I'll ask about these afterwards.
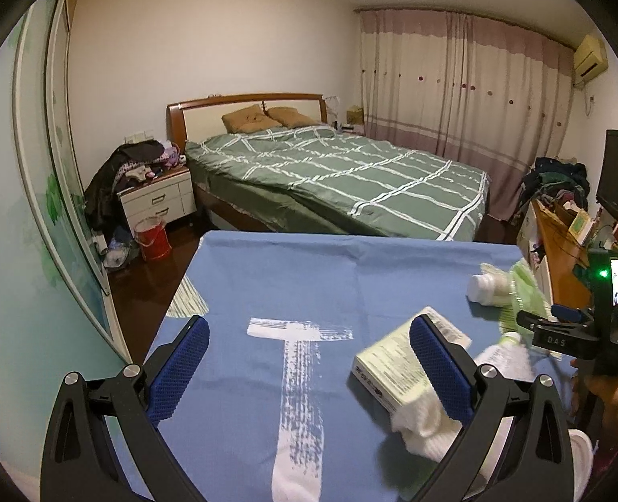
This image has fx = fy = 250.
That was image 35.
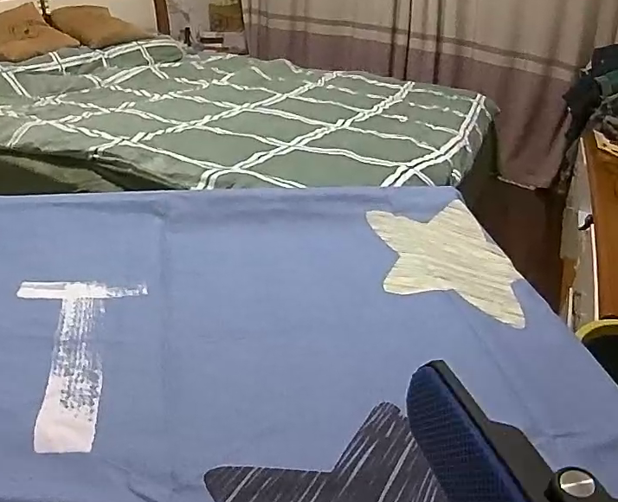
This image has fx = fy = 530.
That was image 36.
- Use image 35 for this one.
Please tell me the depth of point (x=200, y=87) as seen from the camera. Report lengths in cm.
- Approx. 171.3 centimeters.
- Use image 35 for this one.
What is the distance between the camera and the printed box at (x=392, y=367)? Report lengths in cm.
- Approx. 20.1 centimeters.
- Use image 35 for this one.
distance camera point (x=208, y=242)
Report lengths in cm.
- Approx. 37.2 centimeters.
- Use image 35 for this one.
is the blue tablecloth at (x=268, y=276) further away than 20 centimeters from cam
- Yes.
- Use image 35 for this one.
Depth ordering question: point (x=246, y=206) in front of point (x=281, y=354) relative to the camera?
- No.
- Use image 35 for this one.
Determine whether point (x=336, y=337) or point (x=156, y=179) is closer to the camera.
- Point (x=336, y=337).
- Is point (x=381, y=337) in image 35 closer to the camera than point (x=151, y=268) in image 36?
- Yes.
